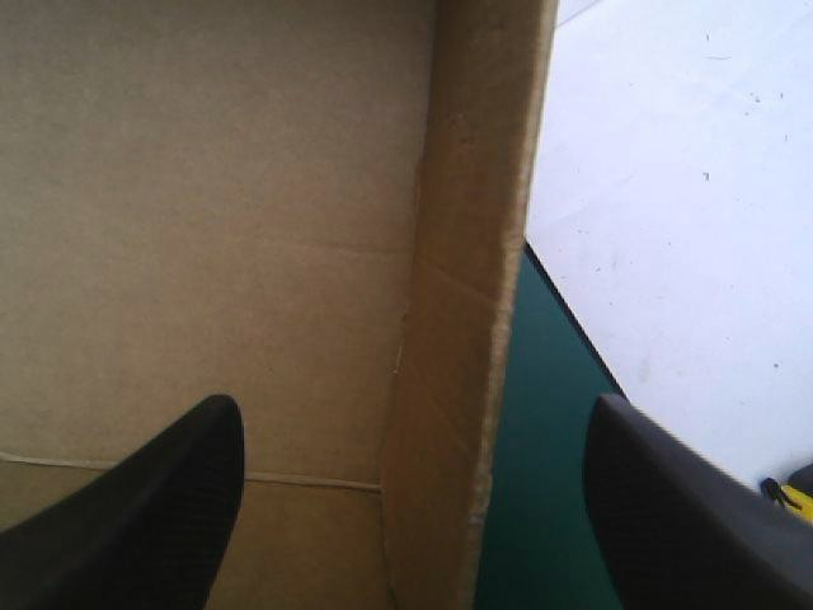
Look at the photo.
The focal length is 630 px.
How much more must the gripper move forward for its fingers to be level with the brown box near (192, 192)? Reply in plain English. About 0.092m, forward only.
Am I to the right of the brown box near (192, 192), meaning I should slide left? Yes
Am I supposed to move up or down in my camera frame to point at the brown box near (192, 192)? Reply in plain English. Up from the camera's view.
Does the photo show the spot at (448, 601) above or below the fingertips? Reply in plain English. In the photo, the spot at (448, 601) is below the fingertips.
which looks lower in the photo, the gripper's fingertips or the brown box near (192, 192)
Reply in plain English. The gripper's fingertips are lower in the photo.
